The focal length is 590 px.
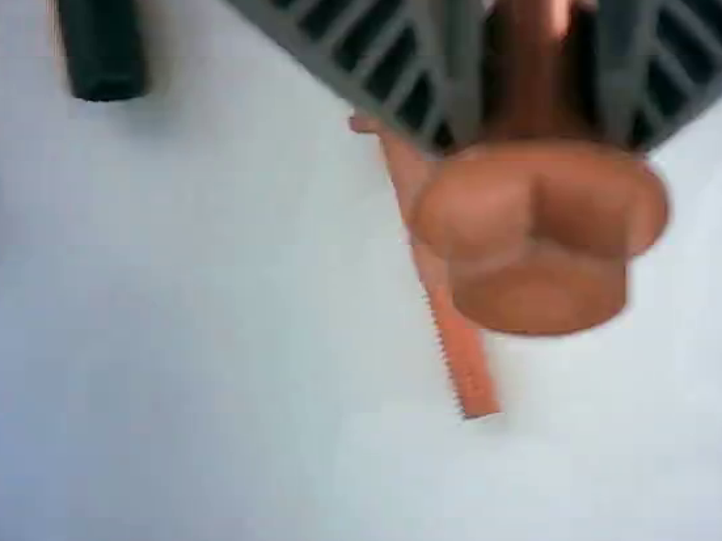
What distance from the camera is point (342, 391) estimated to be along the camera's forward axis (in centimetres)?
26.2

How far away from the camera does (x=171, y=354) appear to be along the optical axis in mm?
260

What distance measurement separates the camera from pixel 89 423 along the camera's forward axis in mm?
260

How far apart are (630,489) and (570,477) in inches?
1.14

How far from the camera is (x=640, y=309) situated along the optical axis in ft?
0.87

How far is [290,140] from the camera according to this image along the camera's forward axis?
259 mm

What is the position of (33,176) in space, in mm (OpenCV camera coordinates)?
(-138, -40, 257)

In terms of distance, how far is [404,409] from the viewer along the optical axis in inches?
10.35

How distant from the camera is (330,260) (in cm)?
26.1

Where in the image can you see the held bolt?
(537, 241)

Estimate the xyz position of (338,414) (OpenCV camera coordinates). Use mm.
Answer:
(-10, 64, 262)

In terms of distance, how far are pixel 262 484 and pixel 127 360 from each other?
0.262ft

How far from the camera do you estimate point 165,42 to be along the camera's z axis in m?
0.26

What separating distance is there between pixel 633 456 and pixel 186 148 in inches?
9.55

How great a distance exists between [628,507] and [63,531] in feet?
0.83
